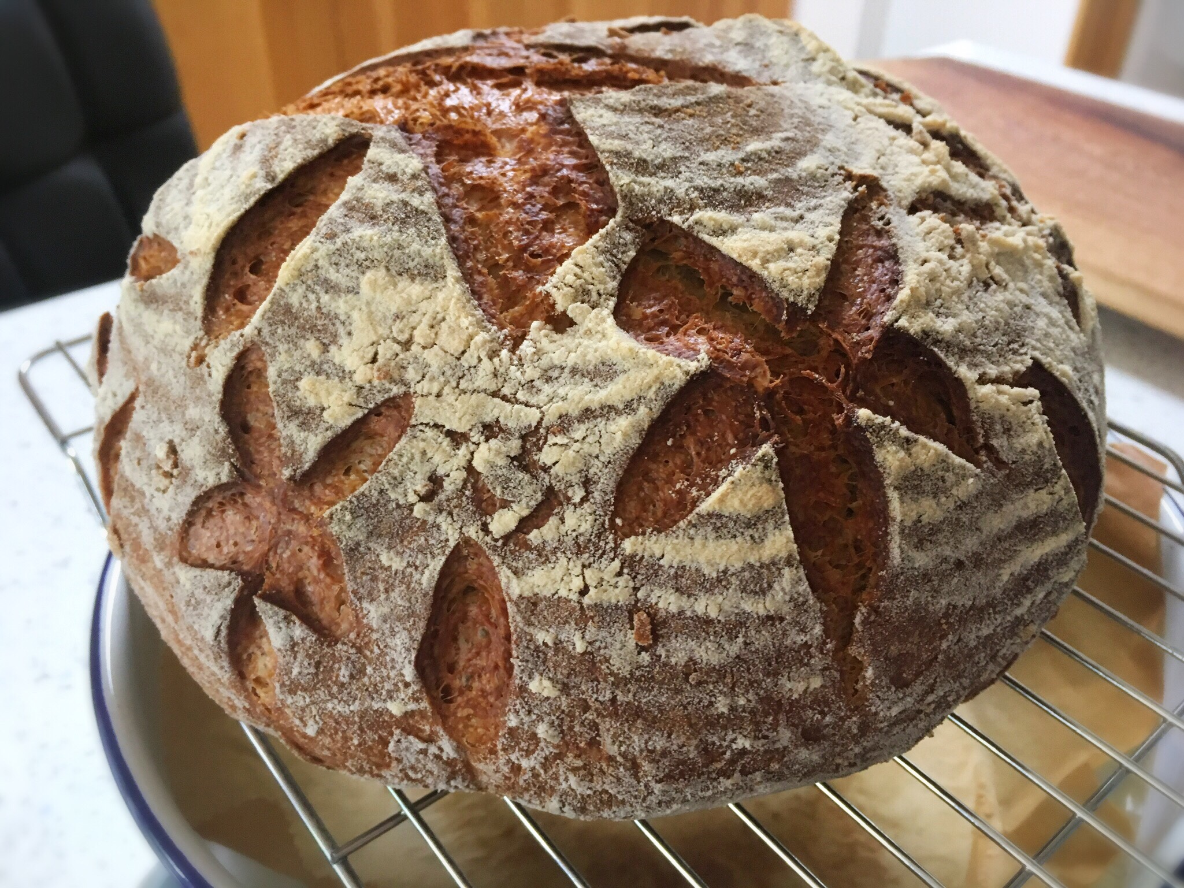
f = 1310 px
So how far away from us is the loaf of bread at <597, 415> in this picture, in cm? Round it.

27

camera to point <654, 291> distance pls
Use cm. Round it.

29

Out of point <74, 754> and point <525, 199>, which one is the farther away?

point <74, 754>

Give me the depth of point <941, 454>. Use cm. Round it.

28

